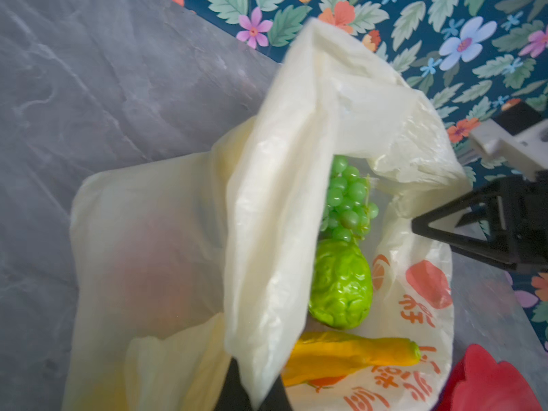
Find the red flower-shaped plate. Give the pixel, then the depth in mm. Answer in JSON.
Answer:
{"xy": [490, 380], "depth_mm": 285}

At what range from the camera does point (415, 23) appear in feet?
1.41

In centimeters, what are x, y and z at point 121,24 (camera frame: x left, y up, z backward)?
(16.9, 18.7, -24.2)

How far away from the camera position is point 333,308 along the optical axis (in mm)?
188

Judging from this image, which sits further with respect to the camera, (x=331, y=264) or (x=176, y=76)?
(x=176, y=76)

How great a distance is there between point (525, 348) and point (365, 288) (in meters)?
0.52

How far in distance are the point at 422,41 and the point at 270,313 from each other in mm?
573

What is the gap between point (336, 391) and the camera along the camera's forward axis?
14.4 cm

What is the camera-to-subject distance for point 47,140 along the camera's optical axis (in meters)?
0.16

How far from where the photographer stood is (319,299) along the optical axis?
0.19 m

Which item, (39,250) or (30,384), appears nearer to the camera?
(30,384)

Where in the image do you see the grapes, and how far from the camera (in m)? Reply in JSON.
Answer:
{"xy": [348, 199], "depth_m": 0.233}

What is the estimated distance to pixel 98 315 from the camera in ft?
0.44

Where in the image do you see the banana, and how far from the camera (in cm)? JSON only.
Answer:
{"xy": [348, 352], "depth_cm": 16.2}

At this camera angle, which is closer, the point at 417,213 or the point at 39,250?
the point at 39,250

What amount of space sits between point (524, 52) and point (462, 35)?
161 mm

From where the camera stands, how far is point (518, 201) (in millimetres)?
202

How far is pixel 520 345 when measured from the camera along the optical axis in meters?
0.46

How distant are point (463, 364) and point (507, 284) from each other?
1.439 feet

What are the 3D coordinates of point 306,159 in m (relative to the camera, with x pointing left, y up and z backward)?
(-0.010, 0.013, -0.072)

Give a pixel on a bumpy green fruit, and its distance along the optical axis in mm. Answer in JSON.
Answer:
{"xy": [340, 284], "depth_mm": 189}
